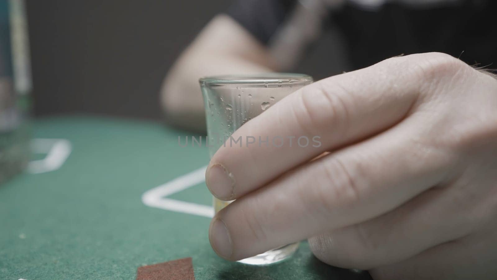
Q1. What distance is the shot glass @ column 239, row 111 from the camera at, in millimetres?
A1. Approximately 201 mm.

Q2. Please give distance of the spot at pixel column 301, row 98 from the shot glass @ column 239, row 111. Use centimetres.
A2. Roughly 2.6 cm.

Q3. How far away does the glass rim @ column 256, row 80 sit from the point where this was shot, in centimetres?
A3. The depth is 19.6 cm.

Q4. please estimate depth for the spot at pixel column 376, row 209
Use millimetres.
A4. About 182 mm from the camera.

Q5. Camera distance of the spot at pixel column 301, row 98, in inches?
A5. The depth is 7.3 in.

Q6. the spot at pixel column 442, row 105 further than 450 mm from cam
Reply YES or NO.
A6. NO.

